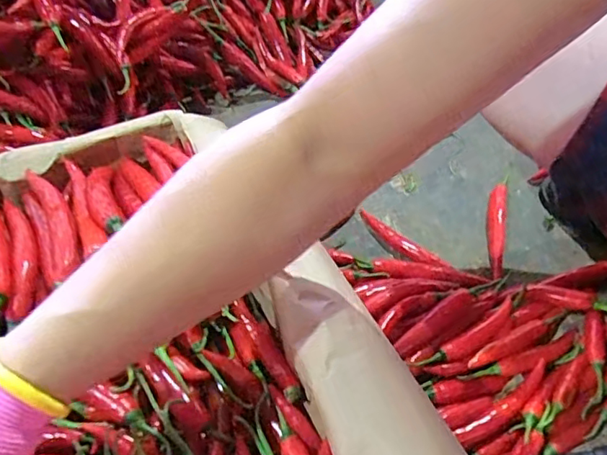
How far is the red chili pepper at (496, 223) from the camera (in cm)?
71.6
